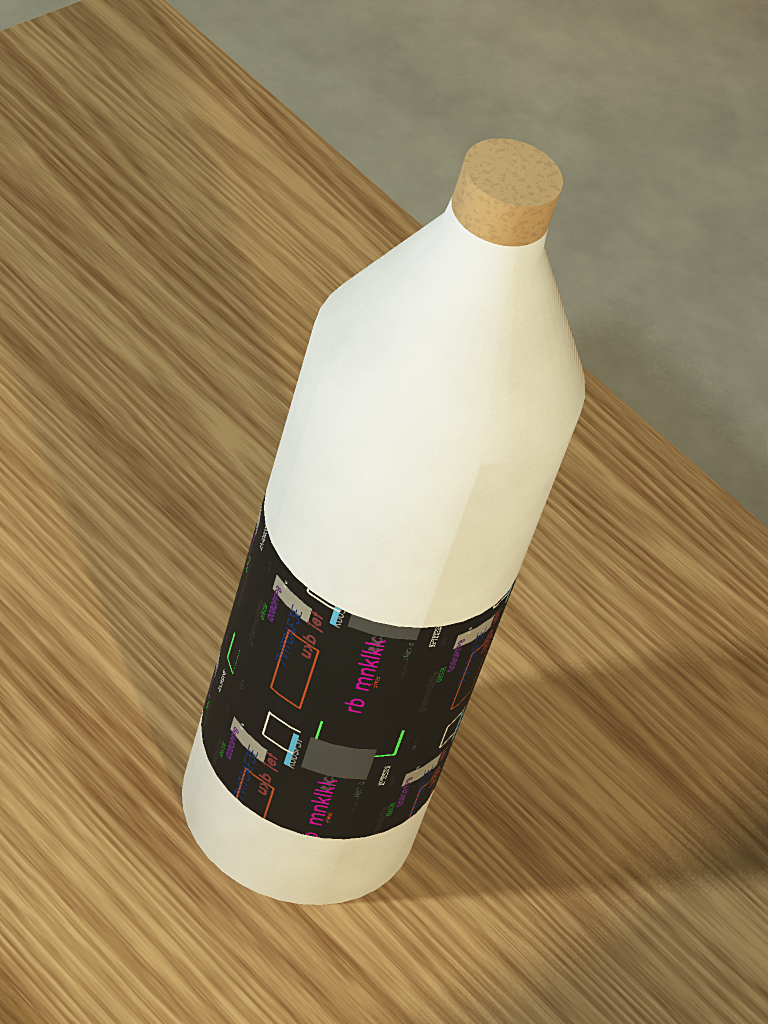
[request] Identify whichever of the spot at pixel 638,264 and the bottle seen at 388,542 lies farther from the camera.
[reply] The spot at pixel 638,264.
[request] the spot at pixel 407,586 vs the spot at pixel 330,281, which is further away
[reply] The spot at pixel 330,281.
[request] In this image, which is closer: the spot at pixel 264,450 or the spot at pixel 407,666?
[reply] The spot at pixel 407,666.
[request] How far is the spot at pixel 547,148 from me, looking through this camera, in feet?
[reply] About 7.8 feet.
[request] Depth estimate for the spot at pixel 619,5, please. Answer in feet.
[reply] About 8.3 feet.
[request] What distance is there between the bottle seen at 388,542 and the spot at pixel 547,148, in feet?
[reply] About 4.9 feet.
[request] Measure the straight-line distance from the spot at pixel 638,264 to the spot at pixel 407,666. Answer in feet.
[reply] About 4.5 feet.
